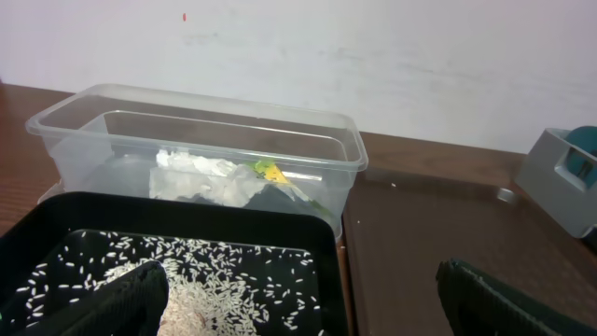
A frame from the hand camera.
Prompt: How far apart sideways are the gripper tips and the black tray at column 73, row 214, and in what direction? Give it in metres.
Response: left by 0.222

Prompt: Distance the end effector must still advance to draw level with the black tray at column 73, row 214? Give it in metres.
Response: 0.173

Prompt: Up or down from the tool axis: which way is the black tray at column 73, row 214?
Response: down

